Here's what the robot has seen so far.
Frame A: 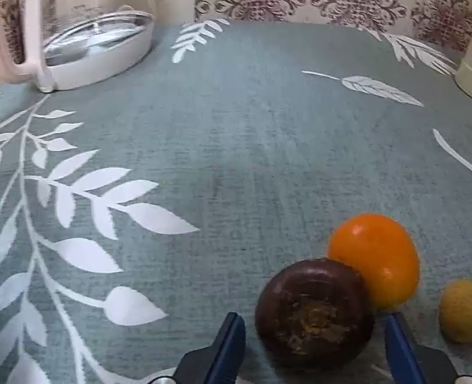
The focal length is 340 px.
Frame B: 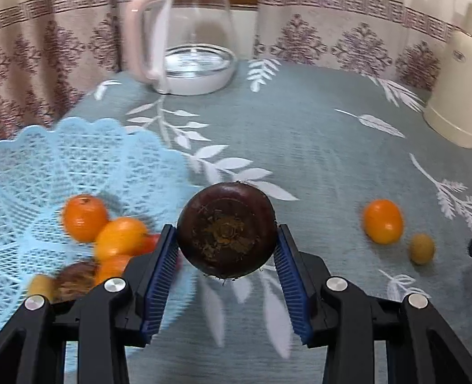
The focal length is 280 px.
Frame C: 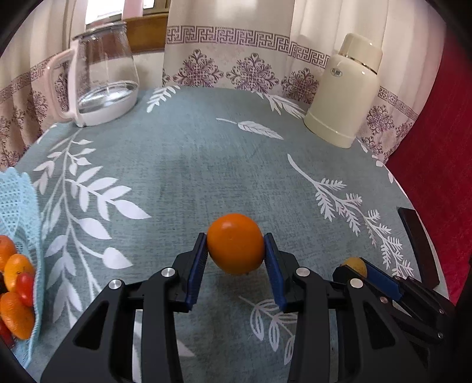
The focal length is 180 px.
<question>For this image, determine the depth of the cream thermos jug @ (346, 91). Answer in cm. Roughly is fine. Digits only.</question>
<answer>25</answer>
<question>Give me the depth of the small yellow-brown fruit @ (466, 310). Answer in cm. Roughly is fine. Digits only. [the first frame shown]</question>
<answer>11</answer>
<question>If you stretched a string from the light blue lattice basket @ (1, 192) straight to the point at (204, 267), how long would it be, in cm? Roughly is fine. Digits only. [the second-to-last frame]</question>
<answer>21</answer>
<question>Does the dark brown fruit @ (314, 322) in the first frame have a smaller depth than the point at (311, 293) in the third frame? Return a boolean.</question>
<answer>false</answer>
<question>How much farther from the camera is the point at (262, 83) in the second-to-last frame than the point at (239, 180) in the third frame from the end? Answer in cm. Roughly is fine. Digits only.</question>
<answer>25</answer>
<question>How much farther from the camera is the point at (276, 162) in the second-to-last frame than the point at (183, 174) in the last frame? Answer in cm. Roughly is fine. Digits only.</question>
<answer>10</answer>
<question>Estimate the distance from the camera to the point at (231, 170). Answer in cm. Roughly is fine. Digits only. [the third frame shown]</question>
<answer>21</answer>
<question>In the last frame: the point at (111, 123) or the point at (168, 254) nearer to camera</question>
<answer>point at (168, 254)</answer>
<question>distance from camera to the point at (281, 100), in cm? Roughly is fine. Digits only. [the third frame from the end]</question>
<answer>26</answer>
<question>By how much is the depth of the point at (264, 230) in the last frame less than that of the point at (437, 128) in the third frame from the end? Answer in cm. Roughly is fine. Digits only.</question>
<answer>7</answer>
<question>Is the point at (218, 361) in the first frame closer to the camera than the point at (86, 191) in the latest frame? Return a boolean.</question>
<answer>true</answer>
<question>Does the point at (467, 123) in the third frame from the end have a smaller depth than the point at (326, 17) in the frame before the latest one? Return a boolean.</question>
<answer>true</answer>
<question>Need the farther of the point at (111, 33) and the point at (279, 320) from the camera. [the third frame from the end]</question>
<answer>point at (111, 33)</answer>
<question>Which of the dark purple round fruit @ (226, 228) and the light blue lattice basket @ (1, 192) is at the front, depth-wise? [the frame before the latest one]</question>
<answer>dark purple round fruit</answer>
